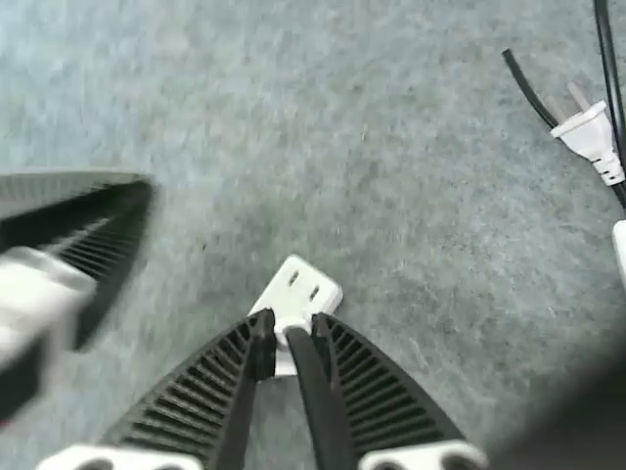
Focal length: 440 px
[request] What's the depth to the grey desk located at [391, 196]?
[reply] About 22.9 cm
[request] Of the surface at [405, 386] and the loose two-prong plug located at [590, 135], which lies nearer to the camera?
[reply] The surface at [405, 386]
[request] How far are the white outlet socket located at [300, 287] and the grey desk located at [391, 196] from each other?
[reply] About 7.0 cm
[request] closer to camera: the surface at [486, 163] or the surface at [76, 83]?
[reply] The surface at [486, 163]
[request] how far away is the loose two-prong plug located at [590, 135] from the surface at [486, 163]
[reply] About 4.7 cm
